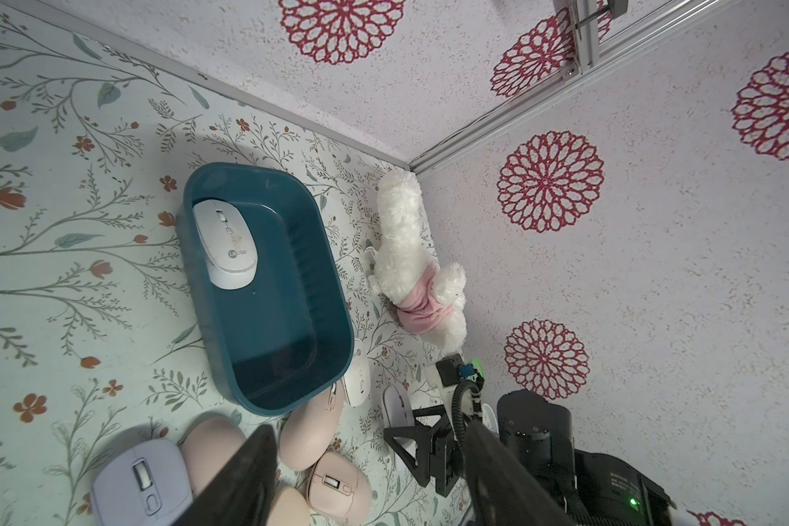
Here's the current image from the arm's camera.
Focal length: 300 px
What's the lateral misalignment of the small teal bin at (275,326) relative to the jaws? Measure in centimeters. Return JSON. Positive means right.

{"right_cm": -12.2}

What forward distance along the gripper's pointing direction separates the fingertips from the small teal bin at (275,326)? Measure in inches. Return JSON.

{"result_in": 9.2}

